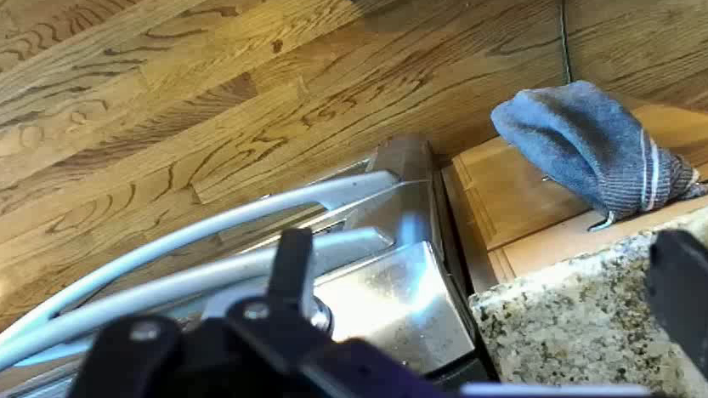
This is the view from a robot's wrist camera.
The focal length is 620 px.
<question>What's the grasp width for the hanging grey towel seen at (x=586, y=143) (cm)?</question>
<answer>10.3 cm.</answer>
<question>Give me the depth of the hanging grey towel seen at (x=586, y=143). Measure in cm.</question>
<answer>65.1 cm.</answer>
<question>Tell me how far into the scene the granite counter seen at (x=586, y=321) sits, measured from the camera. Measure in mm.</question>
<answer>504 mm.</answer>
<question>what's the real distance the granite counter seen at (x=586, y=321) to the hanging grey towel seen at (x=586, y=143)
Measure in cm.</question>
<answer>22.2 cm.</answer>
